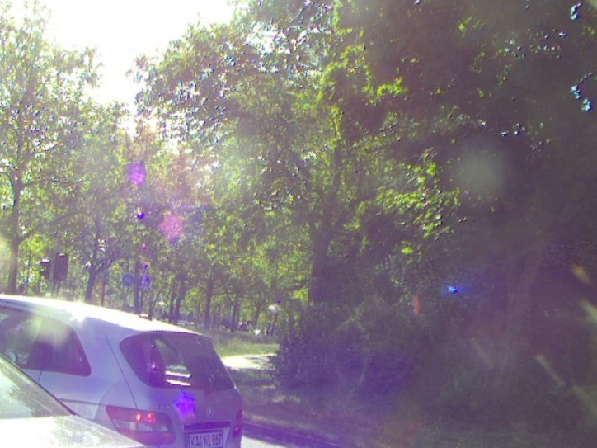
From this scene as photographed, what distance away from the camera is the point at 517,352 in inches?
566

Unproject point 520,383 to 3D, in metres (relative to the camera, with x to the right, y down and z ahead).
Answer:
(3.75, 2.66, 14.72)

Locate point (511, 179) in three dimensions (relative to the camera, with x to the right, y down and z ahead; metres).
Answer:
(3.01, -0.58, 12.80)

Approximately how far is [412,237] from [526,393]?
3541mm

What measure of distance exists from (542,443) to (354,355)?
4484mm

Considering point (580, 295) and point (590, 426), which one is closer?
point (590, 426)

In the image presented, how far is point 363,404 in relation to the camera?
15.7 m

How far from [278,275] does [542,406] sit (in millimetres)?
65301

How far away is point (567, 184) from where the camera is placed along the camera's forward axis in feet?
42.5

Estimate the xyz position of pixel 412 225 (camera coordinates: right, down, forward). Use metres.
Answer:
(2.07, 0.07, 16.11)

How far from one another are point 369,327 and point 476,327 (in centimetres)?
207

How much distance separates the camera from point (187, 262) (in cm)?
3091

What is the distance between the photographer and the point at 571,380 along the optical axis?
1435 centimetres

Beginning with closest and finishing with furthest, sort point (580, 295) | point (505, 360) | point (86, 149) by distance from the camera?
point (505, 360) < point (580, 295) < point (86, 149)

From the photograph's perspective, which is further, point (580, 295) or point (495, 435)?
point (580, 295)

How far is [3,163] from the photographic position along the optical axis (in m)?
36.5

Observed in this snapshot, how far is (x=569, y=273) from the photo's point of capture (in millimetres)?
17367

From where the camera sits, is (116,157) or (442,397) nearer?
(442,397)

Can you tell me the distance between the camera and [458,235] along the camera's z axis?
13497mm

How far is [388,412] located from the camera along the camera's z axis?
15202 millimetres

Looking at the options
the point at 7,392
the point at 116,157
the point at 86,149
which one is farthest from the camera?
the point at 116,157

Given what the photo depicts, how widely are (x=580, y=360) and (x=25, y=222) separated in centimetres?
2425

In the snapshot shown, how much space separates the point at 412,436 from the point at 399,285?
7.17 metres
